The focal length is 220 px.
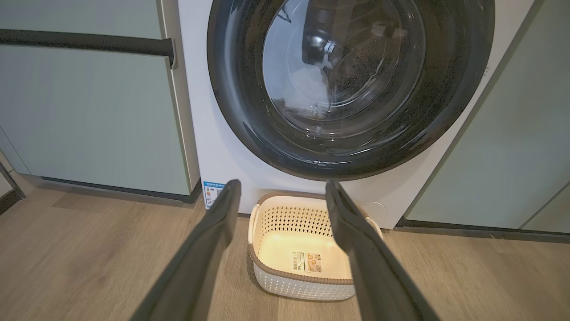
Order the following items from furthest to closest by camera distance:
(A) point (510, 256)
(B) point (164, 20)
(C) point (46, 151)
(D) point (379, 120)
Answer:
(A) point (510, 256), (C) point (46, 151), (D) point (379, 120), (B) point (164, 20)

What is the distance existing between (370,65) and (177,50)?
37.2 cm

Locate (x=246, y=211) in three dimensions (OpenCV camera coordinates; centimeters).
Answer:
(-11.6, 17.0, 66.7)

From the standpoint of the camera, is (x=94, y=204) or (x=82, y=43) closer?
(x=82, y=43)

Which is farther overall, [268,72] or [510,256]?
[510,256]

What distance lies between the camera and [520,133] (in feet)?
1.520

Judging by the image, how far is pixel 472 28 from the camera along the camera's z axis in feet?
1.073

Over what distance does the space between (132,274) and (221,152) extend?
378mm

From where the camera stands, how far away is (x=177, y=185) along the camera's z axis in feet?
2.019

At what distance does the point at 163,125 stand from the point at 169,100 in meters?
0.069

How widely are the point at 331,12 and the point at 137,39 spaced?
0.352 meters

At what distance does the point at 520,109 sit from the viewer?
1.412 ft

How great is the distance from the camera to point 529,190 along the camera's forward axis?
0.565 m

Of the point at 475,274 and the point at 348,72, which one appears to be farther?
the point at 475,274

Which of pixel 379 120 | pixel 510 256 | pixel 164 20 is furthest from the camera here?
pixel 510 256

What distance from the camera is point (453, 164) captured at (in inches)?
20.42

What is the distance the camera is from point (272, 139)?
18.70 inches

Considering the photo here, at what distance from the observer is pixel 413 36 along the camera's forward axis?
14.69 inches

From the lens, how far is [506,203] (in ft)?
1.955

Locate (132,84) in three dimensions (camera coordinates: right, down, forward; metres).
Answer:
(-0.311, -0.147, 0.441)

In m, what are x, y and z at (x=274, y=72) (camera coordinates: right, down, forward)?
(-0.019, -0.164, 0.430)

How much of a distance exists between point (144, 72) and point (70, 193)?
60.7 cm

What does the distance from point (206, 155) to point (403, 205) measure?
21.48 inches
